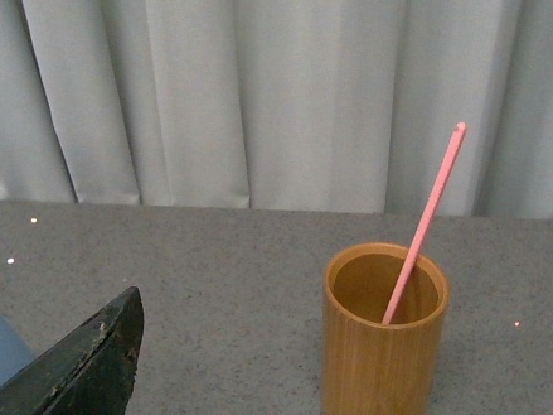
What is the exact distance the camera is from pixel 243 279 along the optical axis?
0.53 m

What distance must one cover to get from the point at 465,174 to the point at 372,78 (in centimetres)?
17.5

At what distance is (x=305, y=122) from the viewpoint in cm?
57.4

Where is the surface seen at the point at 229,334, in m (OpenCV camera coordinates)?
(-0.042, 0.115, 0.463)

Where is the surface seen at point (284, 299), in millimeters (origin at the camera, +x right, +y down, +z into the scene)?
(8, 90, 500)

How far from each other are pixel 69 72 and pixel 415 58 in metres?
0.38

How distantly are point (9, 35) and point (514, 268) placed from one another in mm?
597

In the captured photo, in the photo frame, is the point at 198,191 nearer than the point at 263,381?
No

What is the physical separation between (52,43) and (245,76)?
7.99 inches

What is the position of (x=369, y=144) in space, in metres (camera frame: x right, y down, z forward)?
(0.109, -0.073, 0.578)

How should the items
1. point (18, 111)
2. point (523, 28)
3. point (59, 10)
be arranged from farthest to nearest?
point (18, 111), point (523, 28), point (59, 10)

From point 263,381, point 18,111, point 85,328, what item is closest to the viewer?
point 85,328

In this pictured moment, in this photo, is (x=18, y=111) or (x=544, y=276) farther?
(x=18, y=111)

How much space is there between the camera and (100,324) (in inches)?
3.45

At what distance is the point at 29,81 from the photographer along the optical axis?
57.1 cm

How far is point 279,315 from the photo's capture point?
18.91 inches

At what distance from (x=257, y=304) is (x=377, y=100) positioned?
0.837 ft

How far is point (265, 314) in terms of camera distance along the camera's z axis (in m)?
0.48

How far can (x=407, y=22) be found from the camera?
0.54 metres

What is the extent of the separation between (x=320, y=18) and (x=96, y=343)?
47.8 cm

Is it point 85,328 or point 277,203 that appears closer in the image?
point 85,328

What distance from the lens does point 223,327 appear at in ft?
1.55

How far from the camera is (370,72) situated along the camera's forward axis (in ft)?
1.73
